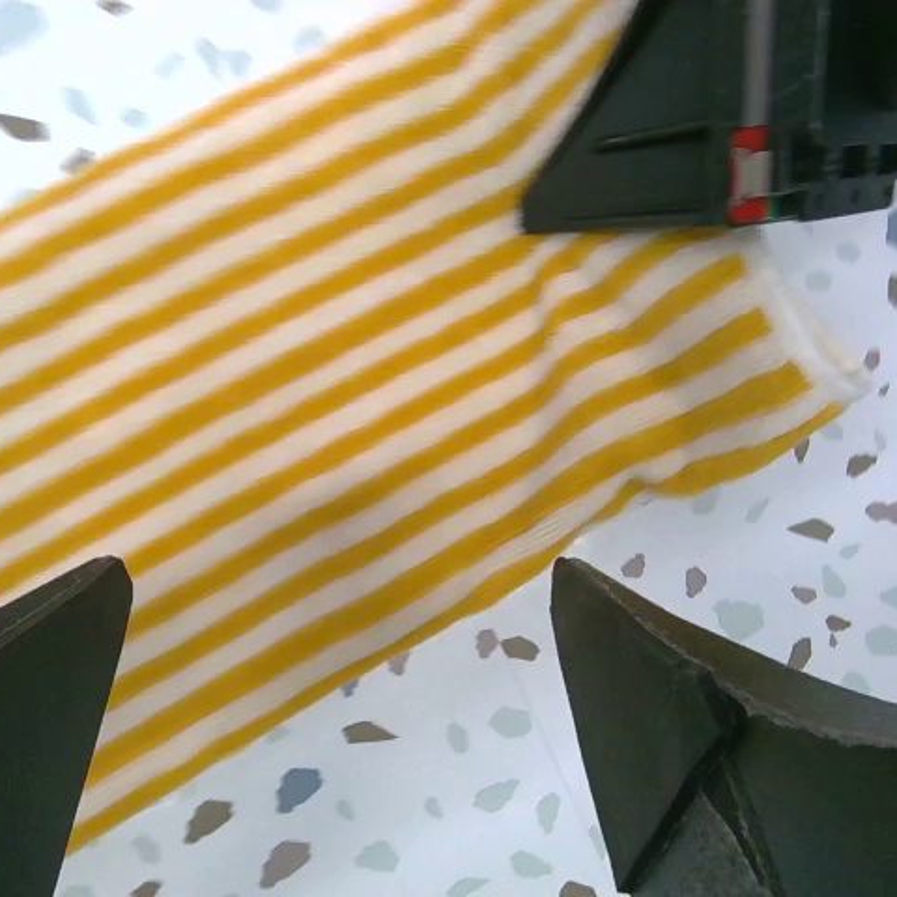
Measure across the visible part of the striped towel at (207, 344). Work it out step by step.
True span ≈ 19.3 cm
Edge pixels: (105, 161), (381, 656)
Span in the image = √((381 - 105)² + (656 - 161)²) = 567 px
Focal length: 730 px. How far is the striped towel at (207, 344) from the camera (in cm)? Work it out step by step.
Distance = focal length × true span / span in the image = 730 × 19.3 / 567 = 24.8 cm
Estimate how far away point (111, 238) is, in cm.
24.3
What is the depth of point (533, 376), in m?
0.259
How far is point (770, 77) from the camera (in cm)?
15.2
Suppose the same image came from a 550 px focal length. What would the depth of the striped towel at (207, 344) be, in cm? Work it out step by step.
Distance = focal length × true span / span in the image = 550 × 19.3 / 567 = 18.7 cm
